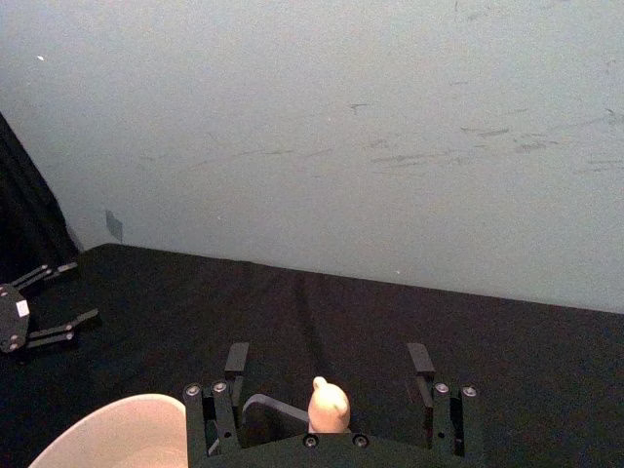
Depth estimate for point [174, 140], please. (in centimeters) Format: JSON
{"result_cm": 56.3}
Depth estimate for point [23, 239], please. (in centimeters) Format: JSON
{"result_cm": 85.8}
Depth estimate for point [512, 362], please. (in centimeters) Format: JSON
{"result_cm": 33.4}
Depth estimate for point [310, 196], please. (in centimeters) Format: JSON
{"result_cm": 48.3}
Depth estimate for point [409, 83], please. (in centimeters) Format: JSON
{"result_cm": 35.2}
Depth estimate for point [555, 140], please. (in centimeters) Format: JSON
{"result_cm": 31.6}
